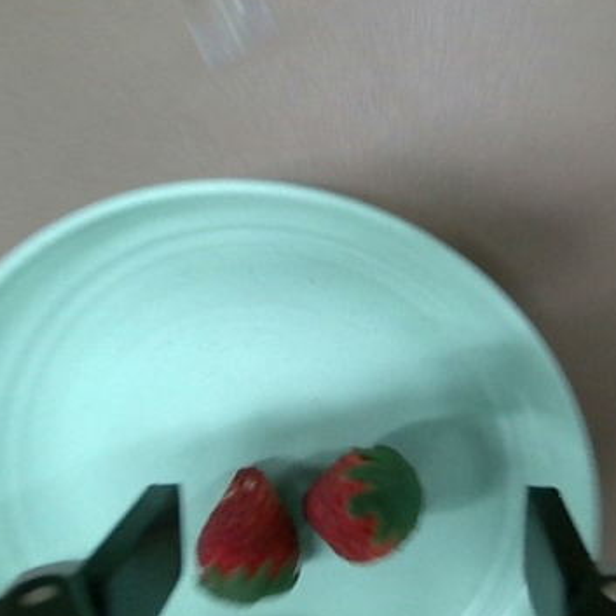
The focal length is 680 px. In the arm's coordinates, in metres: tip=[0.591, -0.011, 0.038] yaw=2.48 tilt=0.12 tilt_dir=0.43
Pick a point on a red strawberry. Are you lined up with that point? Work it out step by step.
Red strawberry: pixel (365, 499)
Where the gripper would land: (366, 449)
Gap right in the image ≈ 0.001 m
Gap up in the image ≈ -0.008 m
Image right, in the arm's axes = (cos(yaw), sin(yaw)) = (cos(2.48), sin(2.48)) = (-0.789, 0.614)
Image up, in the arm's axes = (-sin(yaw), cos(yaw)) = (-0.614, -0.789)
Move = gap right × image right + gap up × image up = 0.001 × (-0.789, 0.614) + (-0.008) × (-0.614, -0.789) = (0.004, 0.007) m
Goal = tip + move = (0.591, -0.011) + (0.004, 0.007) = (0.595, -0.004) m
Length of the move = √(0.004² + 0.007²) = 0.008 m
Lined up (within 0.02 m)? 0.008 < 0.02, so yes
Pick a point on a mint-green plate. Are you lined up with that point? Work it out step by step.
Mint-green plate: pixel (191, 332)
Where the gripper would land: (366, 449)
Gap right in the image ≈ -0.053 m
Gap up in the image ≈ 0.032 m
Image right, in the arm's axes = (cos(yaw), sin(yaw)) = (cos(2.48), sin(2.48)) = (-0.789, 0.614)
Image up, in the arm's axes = (-sin(yaw), cos(yaw)) = (-0.614, -0.789)
Move = gap right × image right + gap up × image up = -0.053 × (-0.789, 0.614) + 0.032 × (-0.614, -0.789) = (0.022, -0.058) m
Goal = tip + move = (0.591, -0.011) + (0.022, -0.058) = (0.613, -0.069) m
Length of the move = √(0.022² + (-0.058)²) = 0.062 m
Lined up (within 0.02 m)? 0.062 ≥ 0.02, so no
